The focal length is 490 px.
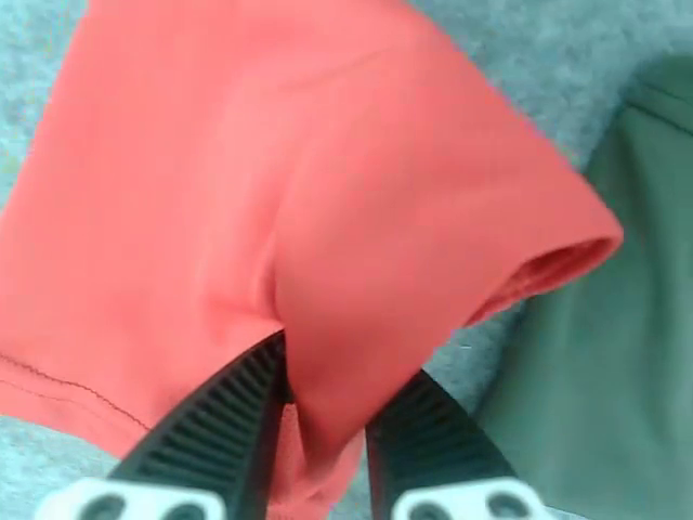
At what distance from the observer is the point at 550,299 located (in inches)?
6.81

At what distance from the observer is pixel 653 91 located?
0.160 meters

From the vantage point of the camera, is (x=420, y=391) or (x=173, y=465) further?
(x=420, y=391)

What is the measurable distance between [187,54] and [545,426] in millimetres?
175

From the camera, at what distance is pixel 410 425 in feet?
0.313

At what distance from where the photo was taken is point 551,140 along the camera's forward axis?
0.540ft

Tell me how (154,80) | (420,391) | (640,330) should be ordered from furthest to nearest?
(640,330), (154,80), (420,391)

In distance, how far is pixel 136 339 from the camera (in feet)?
0.533

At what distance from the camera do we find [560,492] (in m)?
0.190

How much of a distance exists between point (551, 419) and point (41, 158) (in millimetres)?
193

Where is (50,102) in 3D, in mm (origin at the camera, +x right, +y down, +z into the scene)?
(-92, -47, 146)

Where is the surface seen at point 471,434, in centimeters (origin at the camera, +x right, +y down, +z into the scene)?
(2.1, 3.3, 9.2)

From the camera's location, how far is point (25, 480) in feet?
0.643

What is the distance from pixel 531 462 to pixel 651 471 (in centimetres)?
4.8

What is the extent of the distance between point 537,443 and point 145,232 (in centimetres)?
15.8

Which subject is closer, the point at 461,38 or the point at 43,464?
the point at 461,38

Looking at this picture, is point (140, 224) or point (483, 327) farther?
point (483, 327)

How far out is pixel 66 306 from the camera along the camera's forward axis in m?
0.160

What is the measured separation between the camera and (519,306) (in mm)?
180

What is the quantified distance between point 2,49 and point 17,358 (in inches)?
3.90

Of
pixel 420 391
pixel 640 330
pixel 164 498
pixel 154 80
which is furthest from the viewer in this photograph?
pixel 640 330

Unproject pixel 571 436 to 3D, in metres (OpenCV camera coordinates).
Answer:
(0.080, 0.066, 0.184)

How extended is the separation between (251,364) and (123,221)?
74mm
